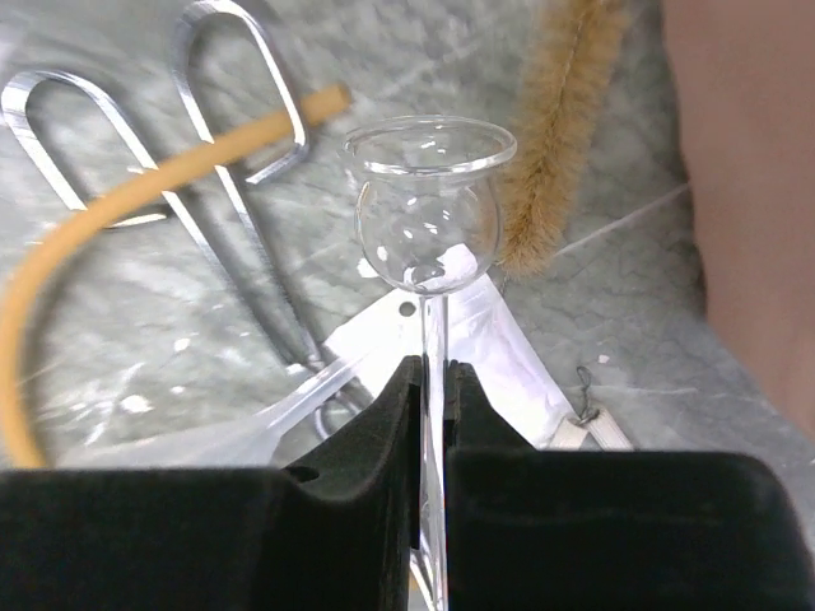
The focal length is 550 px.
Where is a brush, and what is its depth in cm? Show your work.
Location: (571, 88)
Endpoints: (514, 122), (589, 145)
Span in pixels = sqrt((589 - 514)^2 + (145 - 122)^2) = 78 px
True span ≈ 2.7 cm
Depth = focal length * true span / span in pixels = 550 * 2.7 / 78 = 19.0 cm
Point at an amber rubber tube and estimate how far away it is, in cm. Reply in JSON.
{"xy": [189, 166], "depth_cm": 15.5}
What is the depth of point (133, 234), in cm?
17.2
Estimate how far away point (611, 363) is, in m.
0.219
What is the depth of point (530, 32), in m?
0.170
